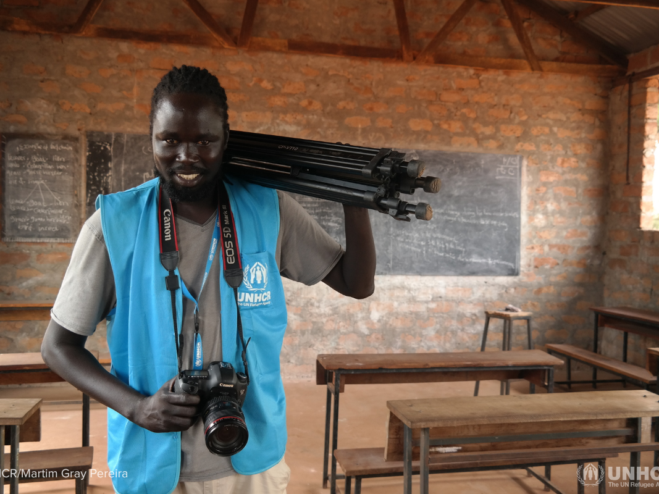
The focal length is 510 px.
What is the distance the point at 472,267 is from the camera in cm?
511

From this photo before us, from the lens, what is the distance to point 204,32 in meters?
4.60

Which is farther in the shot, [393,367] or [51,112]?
[51,112]

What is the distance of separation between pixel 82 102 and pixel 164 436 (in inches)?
164

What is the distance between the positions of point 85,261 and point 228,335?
332mm

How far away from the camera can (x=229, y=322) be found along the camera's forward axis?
1.08m

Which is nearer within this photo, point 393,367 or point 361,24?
point 393,367

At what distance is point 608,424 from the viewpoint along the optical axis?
218cm

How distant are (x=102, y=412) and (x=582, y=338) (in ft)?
15.2

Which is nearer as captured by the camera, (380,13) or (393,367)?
(393,367)

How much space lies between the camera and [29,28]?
423cm

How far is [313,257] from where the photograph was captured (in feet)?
4.27

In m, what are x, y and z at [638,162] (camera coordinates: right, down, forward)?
(3.00, -0.82, 5.01)

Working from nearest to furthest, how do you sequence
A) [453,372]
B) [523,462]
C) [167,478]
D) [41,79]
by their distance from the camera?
[167,478]
[523,462]
[453,372]
[41,79]

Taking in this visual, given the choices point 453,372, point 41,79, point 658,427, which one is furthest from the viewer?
point 41,79

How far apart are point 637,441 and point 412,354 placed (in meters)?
1.30

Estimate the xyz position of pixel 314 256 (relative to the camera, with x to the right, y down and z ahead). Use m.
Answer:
(-0.04, 0.02, 1.30)

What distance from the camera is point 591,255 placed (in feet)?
17.7

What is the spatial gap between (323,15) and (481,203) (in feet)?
7.76

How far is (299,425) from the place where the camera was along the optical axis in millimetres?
3666

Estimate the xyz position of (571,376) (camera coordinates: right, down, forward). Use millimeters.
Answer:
(2442, 1306, 5207)

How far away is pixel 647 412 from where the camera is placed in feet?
6.83

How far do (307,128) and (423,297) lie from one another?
1.99m
